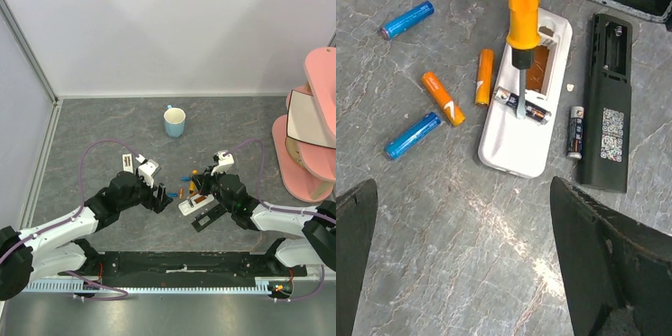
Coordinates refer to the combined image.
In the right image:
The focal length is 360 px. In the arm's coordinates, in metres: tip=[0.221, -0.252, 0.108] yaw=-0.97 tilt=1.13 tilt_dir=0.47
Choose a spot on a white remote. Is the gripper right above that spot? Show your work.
White remote: pixel (511, 143)
Where the gripper would land: (428, 206)
Gap right in the picture ≈ 0.055 m
Gap up in the picture ≈ 0.042 m
Picture right, in the arm's axes = (cos(yaw), sin(yaw)) = (cos(-0.97), sin(-0.97)) = (0.565, -0.825)
Picture up, in the arm's axes = (-sin(yaw), cos(yaw)) = (0.825, 0.565)
Move = gap right × picture right + gap up × picture up = 0.055 × (0.565, -0.825) + 0.042 × (0.825, 0.565) = (0.066, -0.022) m
Target = tip + move = (0.221, -0.252) + (0.066, -0.022) = (0.287, -0.274) m
Length of the move = √(0.066² + (-0.022)²) = 0.070 m
Lined up (within 0.02 m)? 0.070 ≥ 0.02, so no
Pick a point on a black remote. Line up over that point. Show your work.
Black remote: pixel (605, 105)
Where the gripper would land: (428, 206)
Gap right in the picture ≈ 0.137 m
Gap up in the picture ≈ 0.078 m
Picture right, in the arm's axes = (cos(yaw), sin(yaw)) = (cos(-0.97), sin(-0.97)) = (0.565, -0.825)
Picture up, in the arm's axes = (-sin(yaw), cos(yaw)) = (0.825, 0.565)
Move = gap right × picture right + gap up × picture up = 0.137 × (0.565, -0.825) + 0.078 × (0.825, 0.565) = (0.142, -0.069) m
Target = tip + move = (0.221, -0.252) + (0.142, -0.069) = (0.363, -0.321) m
Length of the move = √(0.142² + (-0.069)²) = 0.158 m
Lined up before the move (within 0.02 m)? 0.158 ≥ 0.02, so no
